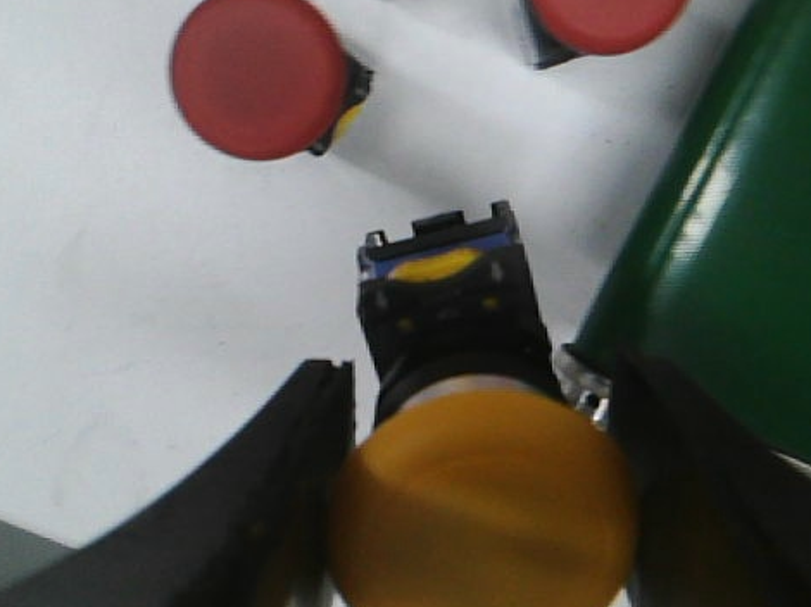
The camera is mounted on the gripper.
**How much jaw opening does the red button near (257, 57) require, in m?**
approx. 0.038 metres

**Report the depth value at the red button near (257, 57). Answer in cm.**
approx. 18.6 centimetres

